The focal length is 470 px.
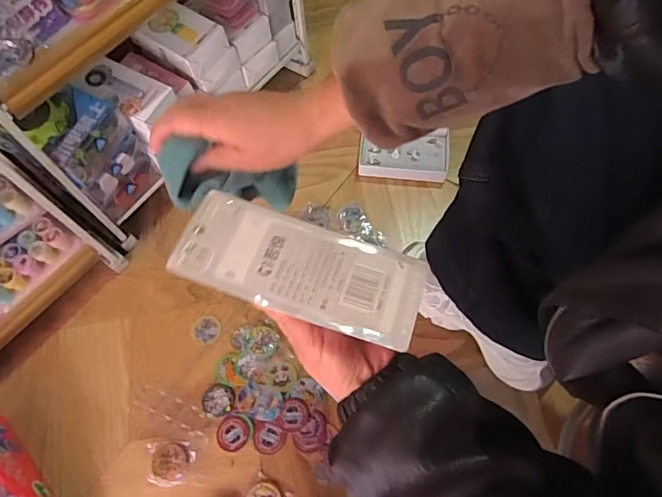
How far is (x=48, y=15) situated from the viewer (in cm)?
51.9

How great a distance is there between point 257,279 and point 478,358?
18.05 inches

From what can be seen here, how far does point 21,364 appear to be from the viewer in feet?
2.27

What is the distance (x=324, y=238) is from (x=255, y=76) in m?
0.54

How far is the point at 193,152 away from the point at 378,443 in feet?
0.85

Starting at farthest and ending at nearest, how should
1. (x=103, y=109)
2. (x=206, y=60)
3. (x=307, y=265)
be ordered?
(x=206, y=60) > (x=103, y=109) > (x=307, y=265)

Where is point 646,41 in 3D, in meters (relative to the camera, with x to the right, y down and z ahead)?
(0.161, -0.106, 0.241)

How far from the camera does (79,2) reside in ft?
1.74

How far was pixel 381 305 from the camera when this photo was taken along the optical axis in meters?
0.34

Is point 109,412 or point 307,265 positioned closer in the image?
point 307,265

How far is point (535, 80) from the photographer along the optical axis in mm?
302

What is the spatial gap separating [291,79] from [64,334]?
1.961 feet

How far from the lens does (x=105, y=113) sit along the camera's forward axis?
61.3cm

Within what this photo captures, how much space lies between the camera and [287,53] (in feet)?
2.81

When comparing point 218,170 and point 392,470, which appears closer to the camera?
point 392,470

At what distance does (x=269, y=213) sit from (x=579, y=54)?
0.23 m

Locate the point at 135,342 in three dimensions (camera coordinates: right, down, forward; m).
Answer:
(-0.292, 0.140, 0.703)

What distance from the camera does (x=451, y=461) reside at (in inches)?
11.96

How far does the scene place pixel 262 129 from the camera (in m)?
0.36

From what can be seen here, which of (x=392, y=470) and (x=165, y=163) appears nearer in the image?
(x=392, y=470)

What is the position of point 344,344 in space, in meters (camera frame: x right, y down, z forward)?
(0.010, 0.071, 0.350)

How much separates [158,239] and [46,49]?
34.7 cm

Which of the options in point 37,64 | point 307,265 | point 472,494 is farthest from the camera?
point 37,64
